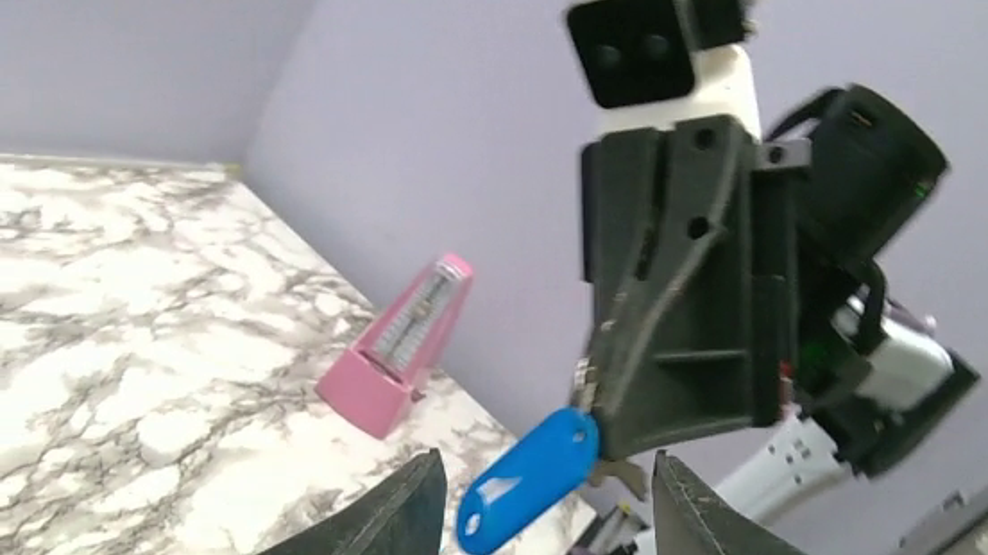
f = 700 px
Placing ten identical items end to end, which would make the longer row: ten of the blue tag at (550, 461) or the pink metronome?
the pink metronome
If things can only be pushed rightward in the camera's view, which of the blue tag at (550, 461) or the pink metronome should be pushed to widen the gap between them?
the blue tag
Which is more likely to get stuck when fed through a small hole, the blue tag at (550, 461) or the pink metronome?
the pink metronome
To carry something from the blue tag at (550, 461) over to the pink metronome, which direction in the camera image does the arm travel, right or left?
left
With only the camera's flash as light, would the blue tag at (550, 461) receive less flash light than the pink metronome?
no
